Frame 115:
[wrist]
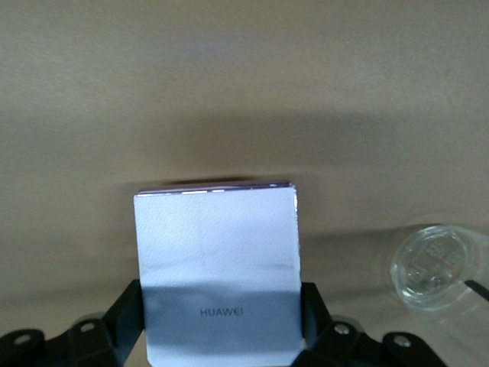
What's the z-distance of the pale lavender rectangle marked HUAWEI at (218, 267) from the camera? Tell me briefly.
Roughly 13.7 centimeters from the viewpoint.

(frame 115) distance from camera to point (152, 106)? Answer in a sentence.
The camera is 15.6 centimeters from point (152, 106).

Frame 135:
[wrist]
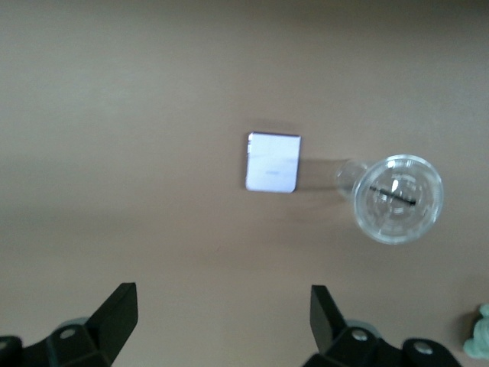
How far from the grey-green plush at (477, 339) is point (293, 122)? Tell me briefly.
Somewhere around 47.5 centimeters.

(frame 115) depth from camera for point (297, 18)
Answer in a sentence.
That's 15.4 centimeters.

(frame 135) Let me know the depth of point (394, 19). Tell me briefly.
Somewhere near 42.2 centimeters.

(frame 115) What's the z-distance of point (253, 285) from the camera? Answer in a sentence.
The camera is 13.7 centimeters from point (253, 285).

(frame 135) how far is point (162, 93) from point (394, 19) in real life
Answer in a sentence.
That's roughly 35.5 centimeters.

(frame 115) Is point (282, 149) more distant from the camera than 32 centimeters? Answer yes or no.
no

